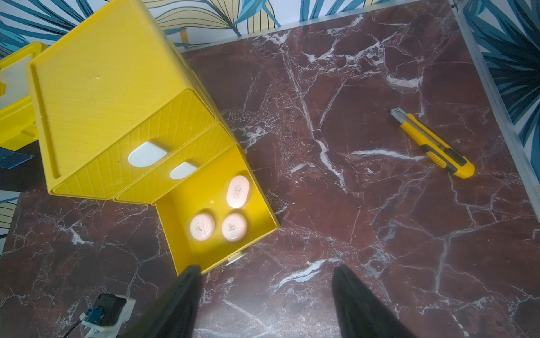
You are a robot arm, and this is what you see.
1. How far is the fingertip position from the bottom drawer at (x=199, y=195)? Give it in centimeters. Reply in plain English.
From the end effector fingertips to the bottom drawer at (x=199, y=195) it is 34 cm.
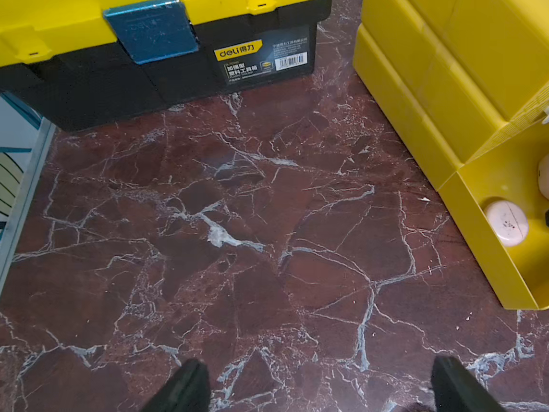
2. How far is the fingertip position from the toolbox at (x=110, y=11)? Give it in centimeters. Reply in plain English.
From the end effector fingertips to the toolbox at (x=110, y=11) it is 32 cm.
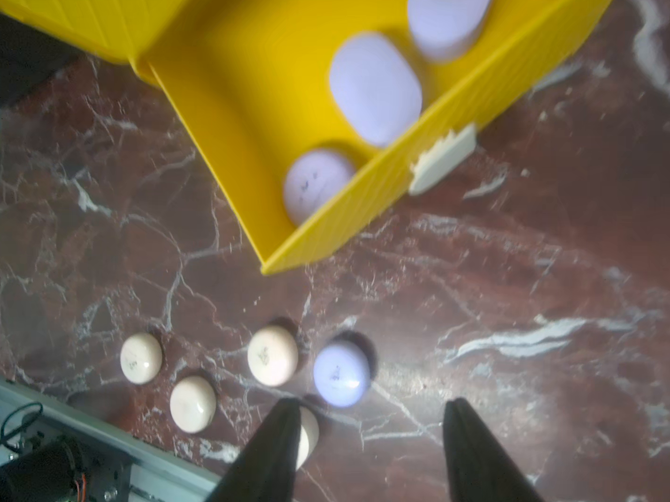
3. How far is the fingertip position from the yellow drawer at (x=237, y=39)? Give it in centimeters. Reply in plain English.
From the end effector fingertips to the yellow drawer at (x=237, y=39) it is 23 cm.
